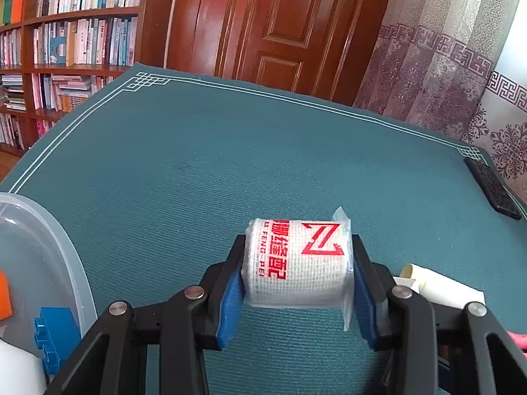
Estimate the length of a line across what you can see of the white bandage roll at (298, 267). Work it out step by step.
Real size ≈ 4.0 cm
Opposite edges: (242, 267), (352, 267)
Size in the image = 352 − 242 = 110 px
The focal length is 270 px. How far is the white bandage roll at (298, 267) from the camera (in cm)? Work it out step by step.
Distance from the camera = focal length × real size ÷ size in the image = 270 × 4.0 ÷ 110 = 9.8 cm
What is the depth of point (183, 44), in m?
0.95
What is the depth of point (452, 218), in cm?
28.2
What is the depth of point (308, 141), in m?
0.33
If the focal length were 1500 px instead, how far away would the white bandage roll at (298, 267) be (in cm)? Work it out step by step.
Distance from the camera = focal length × real size ÷ size in the image = 1500 × 4.0 ÷ 110 = 54.5 cm
